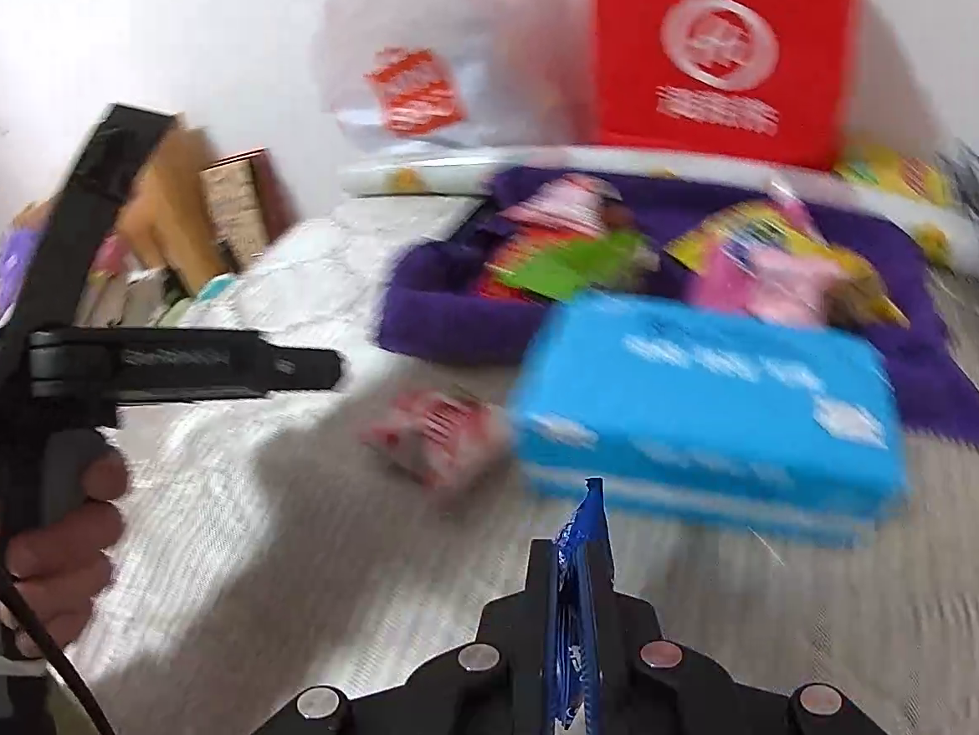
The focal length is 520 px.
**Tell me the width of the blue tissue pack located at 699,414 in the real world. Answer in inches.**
approximately 3.7 inches

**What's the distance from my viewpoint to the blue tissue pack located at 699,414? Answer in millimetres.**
approximately 189 millimetres

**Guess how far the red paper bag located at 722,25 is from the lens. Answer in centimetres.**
approximately 31.7 centimetres

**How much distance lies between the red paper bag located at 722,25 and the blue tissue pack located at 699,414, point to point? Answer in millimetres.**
approximately 360 millimetres

